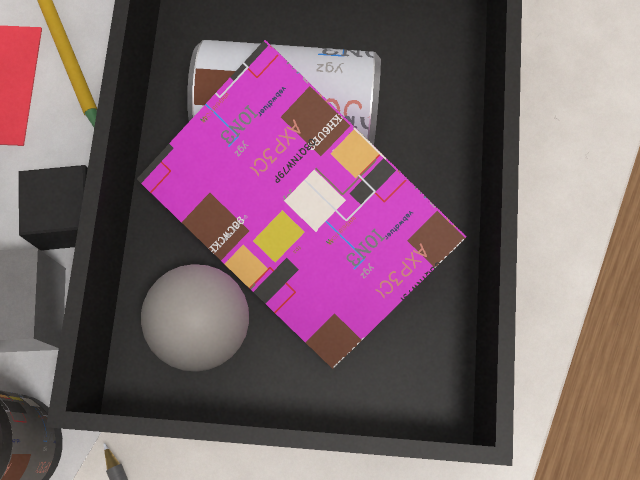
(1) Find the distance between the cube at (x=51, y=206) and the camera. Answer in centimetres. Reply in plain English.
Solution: It's about 51.9 cm away.
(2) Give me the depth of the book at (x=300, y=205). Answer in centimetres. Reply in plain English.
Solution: The book at (x=300, y=205) sits about 50.7 cm away.
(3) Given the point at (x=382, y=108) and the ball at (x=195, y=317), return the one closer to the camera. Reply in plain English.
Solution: Going with the ball at (x=195, y=317).
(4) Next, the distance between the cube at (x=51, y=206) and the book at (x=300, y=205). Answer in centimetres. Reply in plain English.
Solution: That's roughly 16.0 cm.
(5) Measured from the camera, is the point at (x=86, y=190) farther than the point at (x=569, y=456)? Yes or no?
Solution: no
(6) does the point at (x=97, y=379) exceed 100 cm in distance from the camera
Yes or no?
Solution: no
